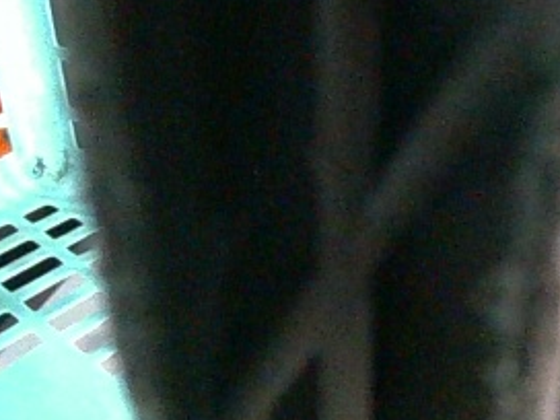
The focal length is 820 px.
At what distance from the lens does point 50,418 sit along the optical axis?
0.842 feet

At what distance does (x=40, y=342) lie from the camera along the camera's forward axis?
28.6cm

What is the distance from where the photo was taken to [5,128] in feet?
1.117

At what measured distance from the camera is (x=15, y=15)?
0.320 metres

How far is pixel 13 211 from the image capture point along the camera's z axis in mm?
342

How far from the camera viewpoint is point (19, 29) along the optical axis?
0.322 meters
